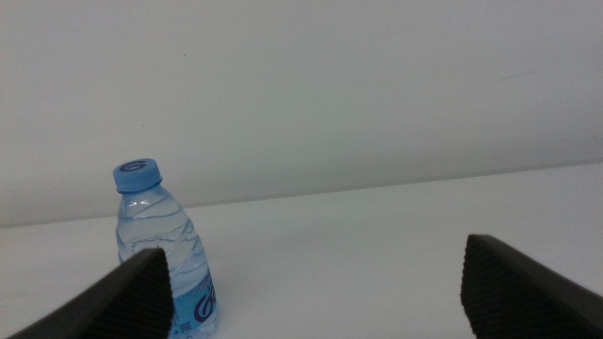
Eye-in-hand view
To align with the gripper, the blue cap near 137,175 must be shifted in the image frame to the right.
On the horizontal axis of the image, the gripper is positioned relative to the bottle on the right.
